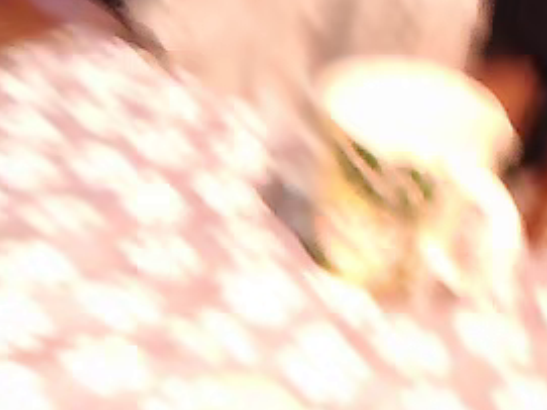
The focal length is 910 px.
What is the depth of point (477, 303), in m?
0.416
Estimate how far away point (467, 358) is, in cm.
38.4
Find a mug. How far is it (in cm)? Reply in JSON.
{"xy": [390, 200], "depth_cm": 38.1}
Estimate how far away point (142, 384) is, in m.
0.347
